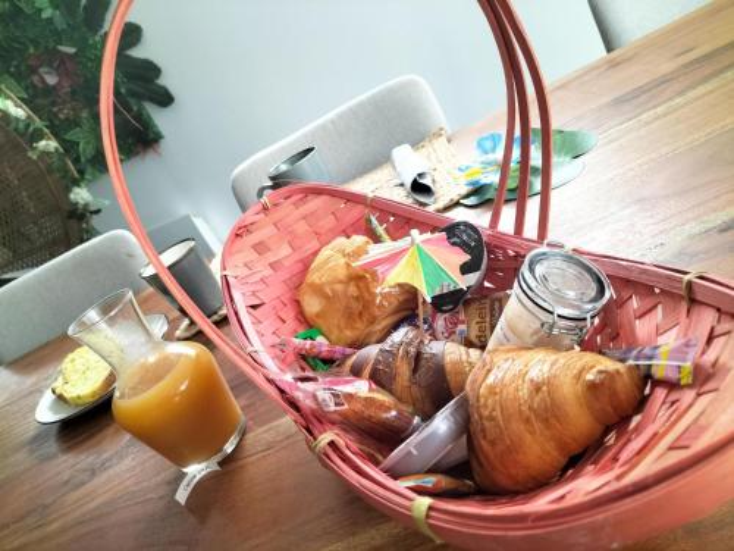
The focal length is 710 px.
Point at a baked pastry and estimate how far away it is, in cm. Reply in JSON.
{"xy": [542, 412], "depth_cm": 44.2}
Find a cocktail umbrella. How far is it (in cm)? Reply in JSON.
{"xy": [419, 265], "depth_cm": 58.6}
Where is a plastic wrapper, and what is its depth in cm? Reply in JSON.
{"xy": [355, 407], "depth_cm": 52.1}
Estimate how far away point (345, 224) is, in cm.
81.2
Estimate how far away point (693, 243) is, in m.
0.676
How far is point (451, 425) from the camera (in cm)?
47.5
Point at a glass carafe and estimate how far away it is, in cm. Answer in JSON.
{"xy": [162, 385], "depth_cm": 64.7}
